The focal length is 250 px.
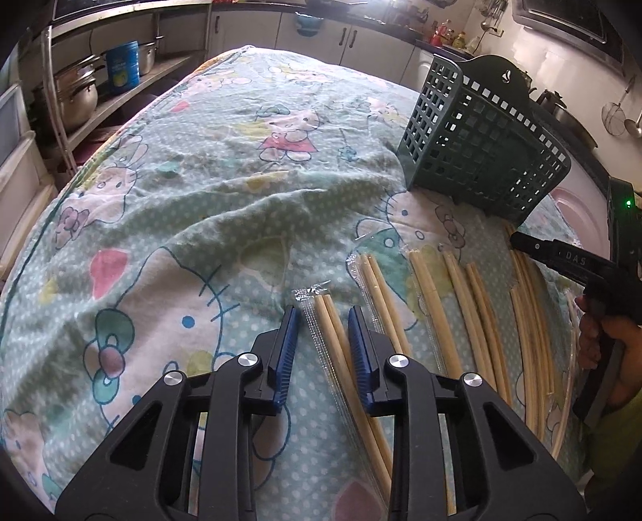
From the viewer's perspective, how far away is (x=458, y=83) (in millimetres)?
127

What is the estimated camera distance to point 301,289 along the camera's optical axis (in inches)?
5.05

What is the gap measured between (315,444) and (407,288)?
103 mm

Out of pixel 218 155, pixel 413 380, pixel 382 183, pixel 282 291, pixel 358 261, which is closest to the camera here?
pixel 413 380

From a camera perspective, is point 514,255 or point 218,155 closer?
point 218,155

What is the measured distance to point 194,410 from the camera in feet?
0.197

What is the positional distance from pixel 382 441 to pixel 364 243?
116mm

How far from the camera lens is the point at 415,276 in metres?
0.152

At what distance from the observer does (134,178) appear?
144mm

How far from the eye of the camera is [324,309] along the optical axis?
0.403ft

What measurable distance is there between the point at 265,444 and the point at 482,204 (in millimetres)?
280

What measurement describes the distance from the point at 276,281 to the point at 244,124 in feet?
0.566

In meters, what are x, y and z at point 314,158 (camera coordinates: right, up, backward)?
(-0.005, 0.082, -0.198)

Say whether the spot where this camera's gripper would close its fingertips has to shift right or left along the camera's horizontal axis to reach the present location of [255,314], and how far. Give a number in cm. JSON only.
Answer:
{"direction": "left", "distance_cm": 3.1}

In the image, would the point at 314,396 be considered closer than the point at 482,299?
Yes

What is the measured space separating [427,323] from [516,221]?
22.3 cm

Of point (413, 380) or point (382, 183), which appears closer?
point (413, 380)

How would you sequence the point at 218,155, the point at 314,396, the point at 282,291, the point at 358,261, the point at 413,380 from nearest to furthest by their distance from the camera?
the point at 413,380 < the point at 314,396 < the point at 282,291 < the point at 358,261 < the point at 218,155

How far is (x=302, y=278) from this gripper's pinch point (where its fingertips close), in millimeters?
24

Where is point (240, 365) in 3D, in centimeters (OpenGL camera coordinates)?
(-2.6, -3.6, -7.2)

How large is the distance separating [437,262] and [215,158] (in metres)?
0.186

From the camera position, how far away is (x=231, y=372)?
0.225 feet

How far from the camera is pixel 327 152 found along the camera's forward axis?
0.681ft

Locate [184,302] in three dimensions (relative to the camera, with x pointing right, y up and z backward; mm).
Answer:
(-67, -23, -107)

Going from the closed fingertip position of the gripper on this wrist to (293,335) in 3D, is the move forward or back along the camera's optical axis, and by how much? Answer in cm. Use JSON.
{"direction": "back", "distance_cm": 2.8}

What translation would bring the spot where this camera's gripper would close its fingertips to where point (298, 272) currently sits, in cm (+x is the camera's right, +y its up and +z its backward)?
(-1.1, 2.6, -0.3)

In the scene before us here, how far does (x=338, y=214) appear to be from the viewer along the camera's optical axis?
0.163m
